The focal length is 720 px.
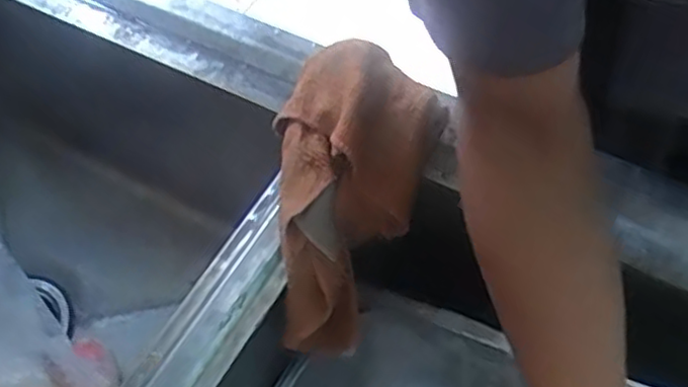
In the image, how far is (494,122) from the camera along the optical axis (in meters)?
0.356

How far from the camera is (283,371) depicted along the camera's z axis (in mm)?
523

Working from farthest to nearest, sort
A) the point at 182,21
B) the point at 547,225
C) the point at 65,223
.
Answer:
1. the point at 65,223
2. the point at 182,21
3. the point at 547,225

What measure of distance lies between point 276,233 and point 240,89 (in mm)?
138

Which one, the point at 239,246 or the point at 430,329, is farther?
the point at 430,329

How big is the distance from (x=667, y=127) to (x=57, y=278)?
585 mm

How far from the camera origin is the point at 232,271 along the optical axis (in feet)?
1.497

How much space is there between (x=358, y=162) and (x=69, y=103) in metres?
0.552

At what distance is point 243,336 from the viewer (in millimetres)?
435

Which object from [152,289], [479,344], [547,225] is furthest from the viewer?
[152,289]

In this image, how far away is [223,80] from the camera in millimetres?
550

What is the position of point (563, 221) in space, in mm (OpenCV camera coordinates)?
(111, 14, 366)

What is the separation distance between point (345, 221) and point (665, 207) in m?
0.204

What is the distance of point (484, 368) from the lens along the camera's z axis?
20.57 inches

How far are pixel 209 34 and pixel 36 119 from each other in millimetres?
407

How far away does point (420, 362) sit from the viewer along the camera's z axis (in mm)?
563

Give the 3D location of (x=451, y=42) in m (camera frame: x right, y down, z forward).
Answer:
(0.049, -0.069, 0.329)

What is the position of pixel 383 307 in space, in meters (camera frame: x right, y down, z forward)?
(0.029, 0.083, 0.528)

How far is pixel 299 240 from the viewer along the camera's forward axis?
450 millimetres

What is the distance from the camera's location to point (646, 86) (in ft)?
1.602

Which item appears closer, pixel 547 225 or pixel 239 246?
pixel 547 225

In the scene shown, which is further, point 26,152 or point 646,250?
point 26,152

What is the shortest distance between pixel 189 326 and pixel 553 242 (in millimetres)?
221
